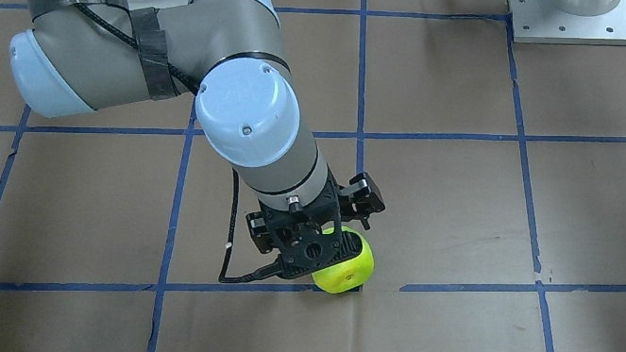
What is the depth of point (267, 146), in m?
0.52
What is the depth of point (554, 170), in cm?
95.5
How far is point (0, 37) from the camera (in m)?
1.03
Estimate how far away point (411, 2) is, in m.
1.11
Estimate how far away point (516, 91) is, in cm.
102.6
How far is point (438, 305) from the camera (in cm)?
84.4
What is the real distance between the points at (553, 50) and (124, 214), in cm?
69.9
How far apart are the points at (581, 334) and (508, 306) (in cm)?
9.7
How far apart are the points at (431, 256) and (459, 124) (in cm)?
22.4
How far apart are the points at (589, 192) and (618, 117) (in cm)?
14.6
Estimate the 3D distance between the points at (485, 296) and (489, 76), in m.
0.37
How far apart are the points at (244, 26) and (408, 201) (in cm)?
41.4
